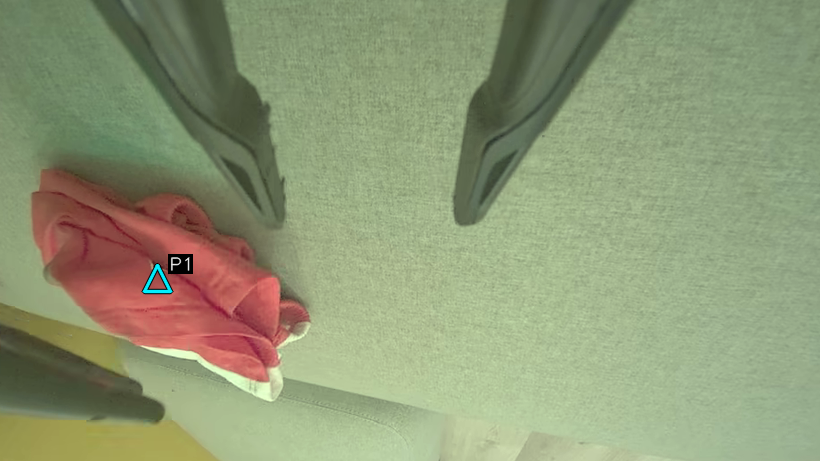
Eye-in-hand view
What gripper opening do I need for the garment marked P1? roughly 9.0cm
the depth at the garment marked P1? roughly 24.0cm
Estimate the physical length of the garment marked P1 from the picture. roughly 18.1cm
